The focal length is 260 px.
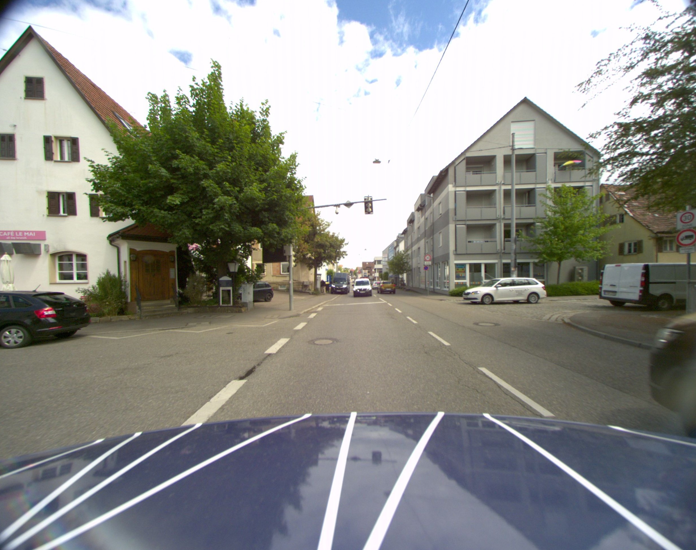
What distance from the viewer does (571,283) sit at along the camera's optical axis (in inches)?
762

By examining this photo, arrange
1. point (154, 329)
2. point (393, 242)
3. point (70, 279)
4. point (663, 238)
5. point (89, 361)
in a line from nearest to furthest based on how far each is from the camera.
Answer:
point (89, 361) → point (154, 329) → point (70, 279) → point (663, 238) → point (393, 242)

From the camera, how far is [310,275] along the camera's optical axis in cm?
3476

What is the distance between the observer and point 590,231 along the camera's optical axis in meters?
17.5

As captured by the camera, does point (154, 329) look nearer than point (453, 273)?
Yes

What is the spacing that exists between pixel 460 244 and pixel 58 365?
23007 mm

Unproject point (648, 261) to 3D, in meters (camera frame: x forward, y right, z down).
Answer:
(17.52, 20.99, -0.93)

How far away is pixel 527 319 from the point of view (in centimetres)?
952

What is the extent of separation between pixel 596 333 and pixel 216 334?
36.6 feet

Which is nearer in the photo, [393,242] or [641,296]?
[641,296]

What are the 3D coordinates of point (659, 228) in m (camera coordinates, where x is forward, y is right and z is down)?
(17.53, 21.65, -3.23)

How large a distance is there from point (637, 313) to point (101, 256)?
78.5 feet

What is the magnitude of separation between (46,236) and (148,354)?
1125 cm

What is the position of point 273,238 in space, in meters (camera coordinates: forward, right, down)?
(10.47, -2.97, -1.45)

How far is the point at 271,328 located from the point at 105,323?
22.4ft

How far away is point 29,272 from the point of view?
12.1 meters

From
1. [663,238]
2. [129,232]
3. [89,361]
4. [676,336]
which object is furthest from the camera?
[663,238]

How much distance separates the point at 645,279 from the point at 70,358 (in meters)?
18.6

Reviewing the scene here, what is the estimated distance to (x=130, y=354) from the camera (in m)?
6.30

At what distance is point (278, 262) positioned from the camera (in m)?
13.8

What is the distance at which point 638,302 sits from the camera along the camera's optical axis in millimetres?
10128

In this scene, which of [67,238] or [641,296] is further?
[67,238]

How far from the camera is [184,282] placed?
14336 mm
